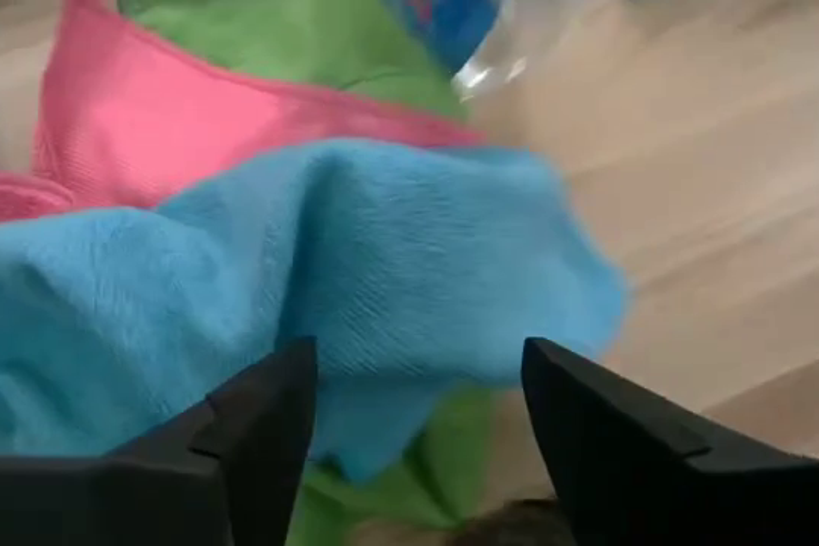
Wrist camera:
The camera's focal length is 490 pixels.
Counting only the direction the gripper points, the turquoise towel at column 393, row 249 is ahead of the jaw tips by 0.03 m.
